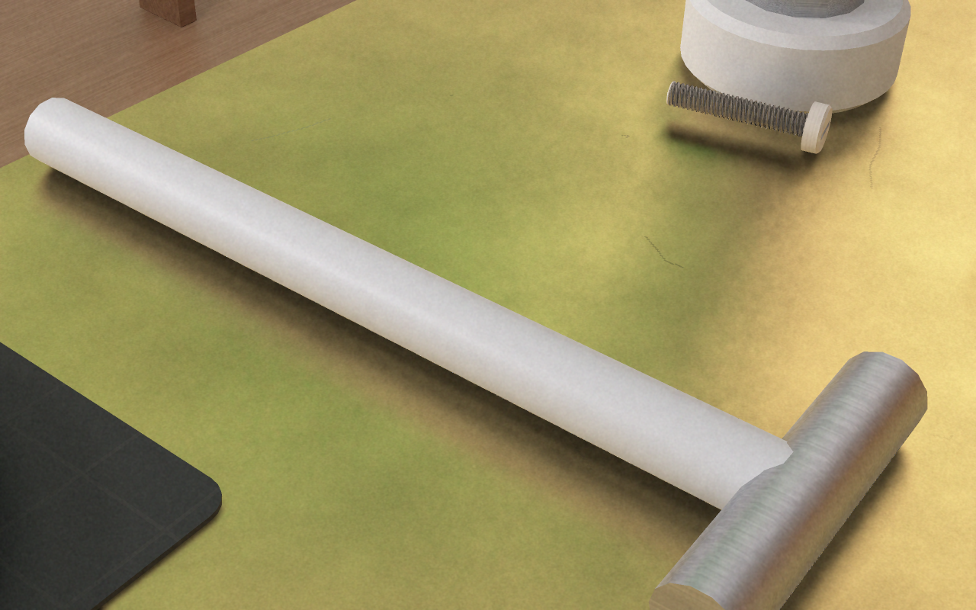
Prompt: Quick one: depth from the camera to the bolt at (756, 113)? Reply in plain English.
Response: The bolt at (756, 113) sits about 54.1 cm away.

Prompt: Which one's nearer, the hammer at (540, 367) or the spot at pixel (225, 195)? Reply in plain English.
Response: The hammer at (540, 367) sits closer.

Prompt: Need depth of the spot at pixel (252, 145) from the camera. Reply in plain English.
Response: I'd say 53.8 cm.

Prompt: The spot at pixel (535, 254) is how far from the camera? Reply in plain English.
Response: Maybe 48.7 cm.

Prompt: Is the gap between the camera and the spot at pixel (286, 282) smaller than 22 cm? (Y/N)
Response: N

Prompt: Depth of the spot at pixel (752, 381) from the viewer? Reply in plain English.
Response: It's 43.7 cm away.

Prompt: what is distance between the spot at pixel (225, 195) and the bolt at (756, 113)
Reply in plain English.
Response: About 20.7 cm, straight-line.

